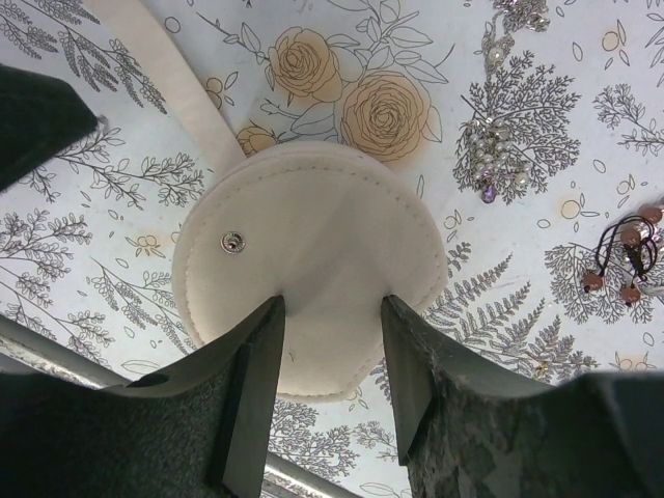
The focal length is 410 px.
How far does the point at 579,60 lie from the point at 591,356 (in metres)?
0.148

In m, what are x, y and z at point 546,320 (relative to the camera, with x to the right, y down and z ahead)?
(0.109, 0.034, 0.208)

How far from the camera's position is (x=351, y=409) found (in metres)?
0.221

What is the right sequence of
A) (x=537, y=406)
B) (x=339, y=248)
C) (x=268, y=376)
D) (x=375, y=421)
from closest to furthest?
(x=537, y=406), (x=268, y=376), (x=339, y=248), (x=375, y=421)

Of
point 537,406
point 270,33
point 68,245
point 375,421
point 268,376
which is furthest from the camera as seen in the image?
point 375,421

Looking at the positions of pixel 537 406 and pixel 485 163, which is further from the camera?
pixel 485 163

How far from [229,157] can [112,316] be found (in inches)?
3.99

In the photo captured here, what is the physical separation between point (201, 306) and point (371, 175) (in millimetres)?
77

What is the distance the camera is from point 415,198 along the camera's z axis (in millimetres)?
137

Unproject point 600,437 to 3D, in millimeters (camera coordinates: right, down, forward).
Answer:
(21, 15, 33)

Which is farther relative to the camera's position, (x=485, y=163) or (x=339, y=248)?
(x=485, y=163)

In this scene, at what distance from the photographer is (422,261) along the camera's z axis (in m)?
0.143

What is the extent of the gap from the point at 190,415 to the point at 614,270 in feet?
0.706

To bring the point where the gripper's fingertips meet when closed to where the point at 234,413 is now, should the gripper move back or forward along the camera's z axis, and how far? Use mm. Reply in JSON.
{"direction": "back", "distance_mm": 73}

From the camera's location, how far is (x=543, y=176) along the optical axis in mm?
186

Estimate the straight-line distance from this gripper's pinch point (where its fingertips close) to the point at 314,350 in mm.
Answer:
22

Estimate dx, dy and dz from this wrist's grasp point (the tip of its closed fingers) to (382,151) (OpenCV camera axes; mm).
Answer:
(22, -64, 33)

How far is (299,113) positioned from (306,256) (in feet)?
0.234

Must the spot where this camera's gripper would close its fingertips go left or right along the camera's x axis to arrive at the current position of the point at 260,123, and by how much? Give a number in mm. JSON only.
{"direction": "left", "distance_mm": 32}

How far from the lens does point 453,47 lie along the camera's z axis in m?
0.170

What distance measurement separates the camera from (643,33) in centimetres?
17.0

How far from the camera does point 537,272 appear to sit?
20.0 cm

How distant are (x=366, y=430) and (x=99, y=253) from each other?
167 mm

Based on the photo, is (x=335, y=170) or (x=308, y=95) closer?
(x=335, y=170)

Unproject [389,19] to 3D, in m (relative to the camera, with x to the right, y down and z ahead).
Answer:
(0.022, -0.097, 0.166)

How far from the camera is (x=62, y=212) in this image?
0.187 meters

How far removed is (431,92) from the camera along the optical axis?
17.5cm
